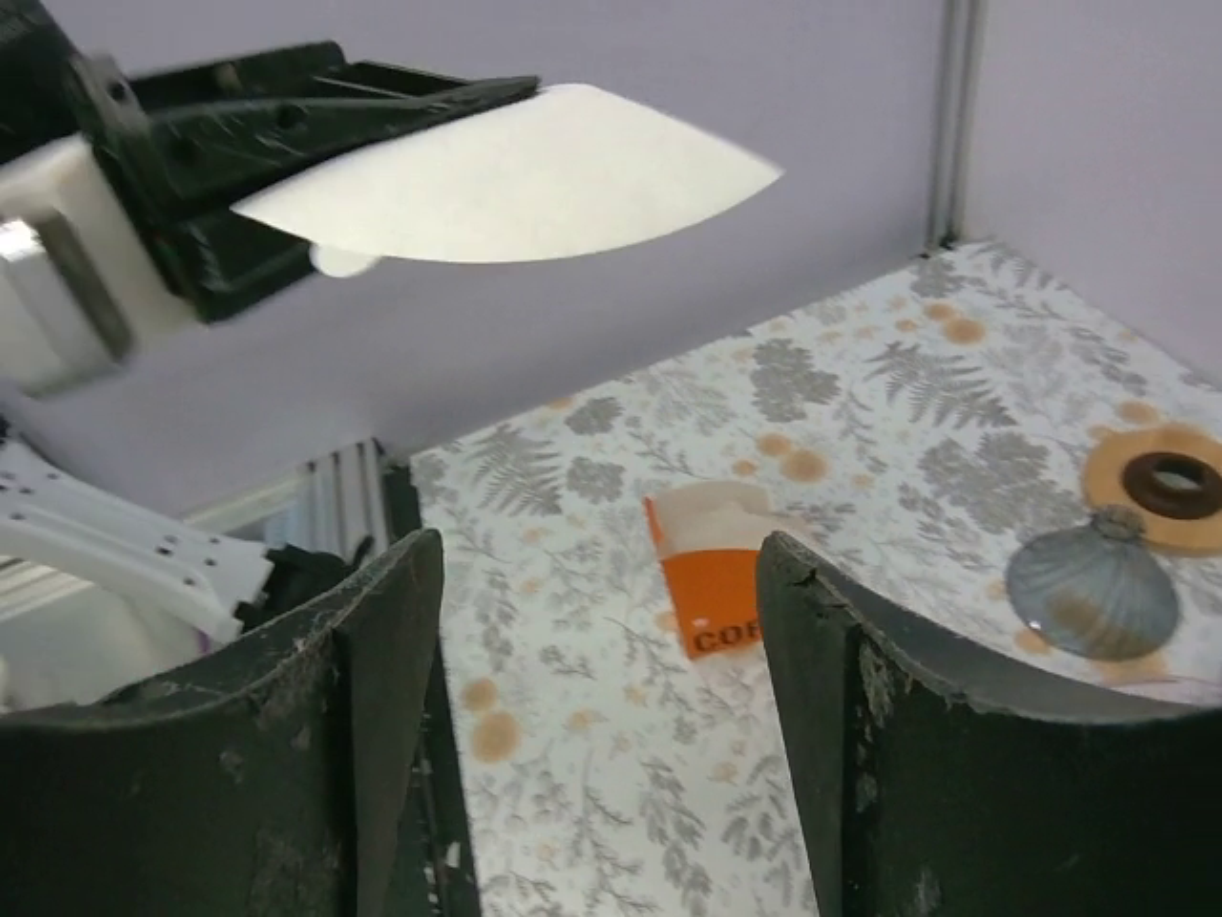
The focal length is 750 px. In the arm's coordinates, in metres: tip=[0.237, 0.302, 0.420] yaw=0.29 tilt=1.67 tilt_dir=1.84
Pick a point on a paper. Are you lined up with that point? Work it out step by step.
Paper: at (575, 170)
Where the gripper would land, going straight down: below the picture
Gap right in the picture: about 0.000 m
Gap up in the picture: about 0.112 m
Picture right, in the arm's axes = (cos(yaw), sin(yaw)) = (cos(0.29), sin(0.29)) = (0.958, 0.286)
Picture up, in the arm's axes = (-sin(yaw), cos(yaw)) = (-0.286, 0.958)
Move = gap right * picture right + gap up * picture up = 0.000 * (0.958, 0.286) + 0.112 * (-0.286, 0.958) = (-0.032, 0.107) m
Goal = tip + move = (0.237, 0.302) + (-0.032, 0.107) = (0.205, 0.409) m
Distance to move = sqrt((-0.032)^2 + 0.107^2) = 0.112 m
Lined up (within 0.02 m)? 0.112 >= 0.02, so no
